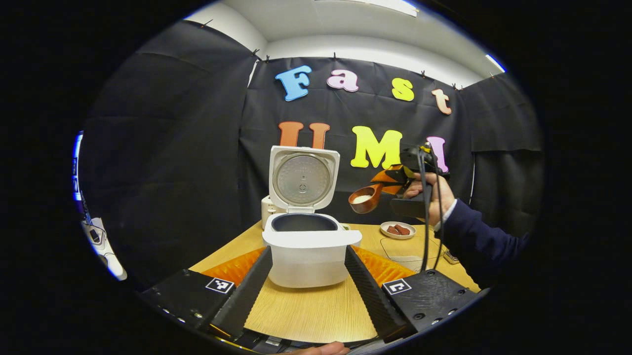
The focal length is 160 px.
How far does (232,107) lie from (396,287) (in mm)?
1087

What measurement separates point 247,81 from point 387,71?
1.06 m

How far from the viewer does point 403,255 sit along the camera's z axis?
0.48 metres

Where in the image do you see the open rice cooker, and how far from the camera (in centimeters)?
[306,241], 26.3 centimeters

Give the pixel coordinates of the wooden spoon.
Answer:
(364, 199)

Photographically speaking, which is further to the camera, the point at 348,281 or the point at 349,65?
the point at 349,65

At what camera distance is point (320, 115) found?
0.91 metres

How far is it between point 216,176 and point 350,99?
38.81 inches

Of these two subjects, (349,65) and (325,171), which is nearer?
(325,171)

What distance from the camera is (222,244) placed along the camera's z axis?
76.7 cm

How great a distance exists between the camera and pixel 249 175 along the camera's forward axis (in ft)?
3.01

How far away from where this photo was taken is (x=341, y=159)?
93.0 cm

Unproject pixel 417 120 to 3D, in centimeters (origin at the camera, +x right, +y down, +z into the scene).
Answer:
(71.9, -48.7, 87.2)

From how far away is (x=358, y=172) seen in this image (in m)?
0.93

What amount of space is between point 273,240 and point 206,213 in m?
0.68

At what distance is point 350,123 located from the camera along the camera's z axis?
2.994 feet

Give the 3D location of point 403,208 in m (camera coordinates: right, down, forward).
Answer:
(0.147, 0.053, 0.235)

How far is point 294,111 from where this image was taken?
915mm

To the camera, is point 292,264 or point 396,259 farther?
point 396,259
